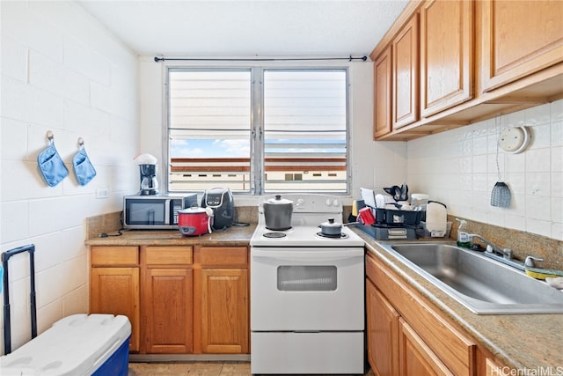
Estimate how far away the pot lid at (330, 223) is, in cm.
183.9
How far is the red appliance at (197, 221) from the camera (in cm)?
186.4
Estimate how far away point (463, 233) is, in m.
1.540
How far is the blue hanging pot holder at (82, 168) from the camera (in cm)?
170.3
